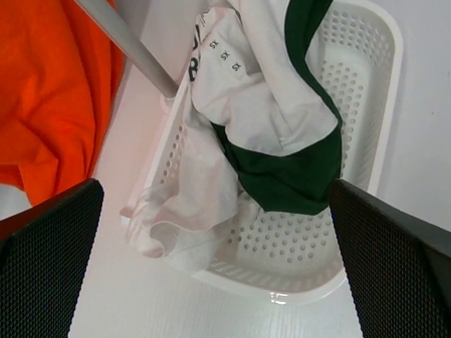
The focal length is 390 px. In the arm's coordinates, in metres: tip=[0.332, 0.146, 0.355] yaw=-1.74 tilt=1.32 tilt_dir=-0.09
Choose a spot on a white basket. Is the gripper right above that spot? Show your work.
White basket: pixel (376, 85)
Going straight down, the gripper lands at: (305, 268)
Error right in the image ≈ 0.107 m
Error up in the image ≈ 0.211 m
Image right, in the arm's axes = (cos(yaw), sin(yaw)) = (cos(-1.74), sin(-1.74)) = (-0.168, -0.986)
Image up, in the arm's axes = (-sin(yaw), cos(yaw)) = (0.986, -0.168)
Move = error right × image right + error up × image up = 0.107 × (-0.168, -0.986) + 0.211 × (0.986, -0.168) = (0.190, -0.141) m
Goal = tip + move = (0.332, 0.146) + (0.190, -0.141) = (0.522, 0.005) m
Length of the move = √(0.190² + (-0.141)²) = 0.237 m
Lined up (within 0.02 m)? 0.237 ≥ 0.02, so no
